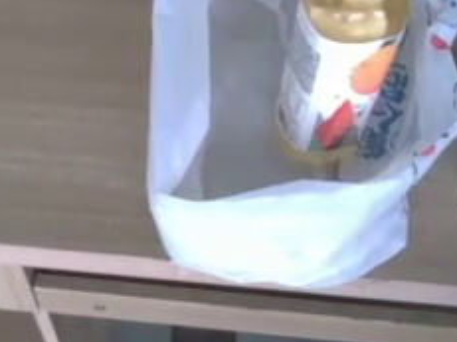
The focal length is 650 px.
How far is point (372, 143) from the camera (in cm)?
48.7
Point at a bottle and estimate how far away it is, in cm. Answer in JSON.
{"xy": [357, 4], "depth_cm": 37.6}
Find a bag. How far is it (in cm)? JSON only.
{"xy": [260, 224], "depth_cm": 36.2}
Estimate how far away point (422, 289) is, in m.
0.443
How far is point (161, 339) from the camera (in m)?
1.145
